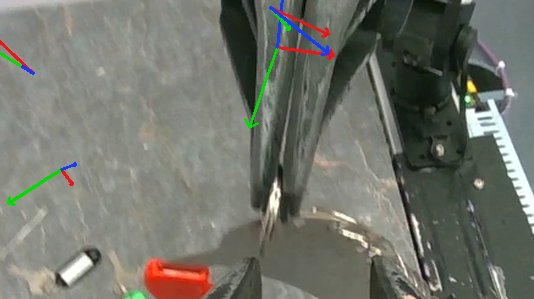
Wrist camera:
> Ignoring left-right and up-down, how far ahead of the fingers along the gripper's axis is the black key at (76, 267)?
19.4 cm
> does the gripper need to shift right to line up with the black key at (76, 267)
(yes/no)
no
